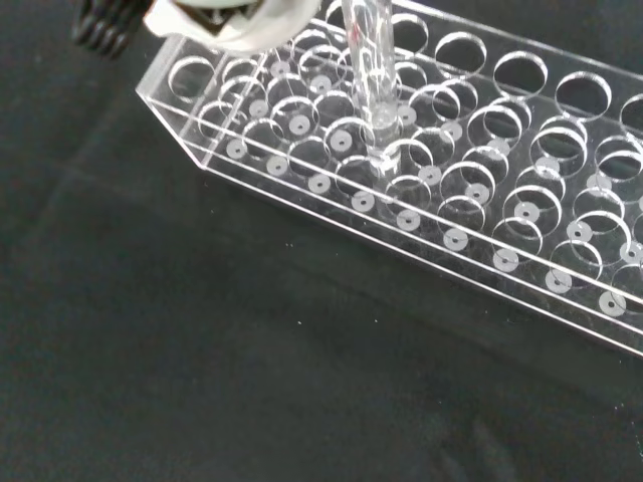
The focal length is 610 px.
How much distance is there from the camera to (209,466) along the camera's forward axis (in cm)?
27.2

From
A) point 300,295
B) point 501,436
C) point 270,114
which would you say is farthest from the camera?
point 270,114

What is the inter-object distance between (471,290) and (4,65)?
0.289 metres

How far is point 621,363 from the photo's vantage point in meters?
0.263

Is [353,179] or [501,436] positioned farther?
[353,179]

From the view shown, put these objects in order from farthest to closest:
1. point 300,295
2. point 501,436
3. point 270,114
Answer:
point 270,114 → point 300,295 → point 501,436

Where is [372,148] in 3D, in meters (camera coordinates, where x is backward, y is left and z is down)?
(-0.279, -0.022, -0.043)

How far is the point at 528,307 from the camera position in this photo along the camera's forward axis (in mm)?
274

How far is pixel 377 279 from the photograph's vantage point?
288mm

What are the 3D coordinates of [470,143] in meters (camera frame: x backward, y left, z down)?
(-0.295, -0.070, -0.048)

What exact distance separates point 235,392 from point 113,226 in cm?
10.8

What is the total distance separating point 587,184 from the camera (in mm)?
282

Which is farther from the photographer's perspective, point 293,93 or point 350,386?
point 293,93

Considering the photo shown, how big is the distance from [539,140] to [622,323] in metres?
0.091

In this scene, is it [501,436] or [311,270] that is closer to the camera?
[501,436]

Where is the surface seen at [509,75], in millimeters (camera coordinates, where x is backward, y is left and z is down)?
(-309, -93, -83)

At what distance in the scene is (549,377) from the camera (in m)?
0.265

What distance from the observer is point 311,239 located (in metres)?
0.298

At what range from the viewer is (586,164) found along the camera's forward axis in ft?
0.933

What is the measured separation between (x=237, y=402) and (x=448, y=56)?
20.0 cm

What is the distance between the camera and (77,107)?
339mm

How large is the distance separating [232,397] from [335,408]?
4.7 cm

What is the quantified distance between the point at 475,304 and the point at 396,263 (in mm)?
40
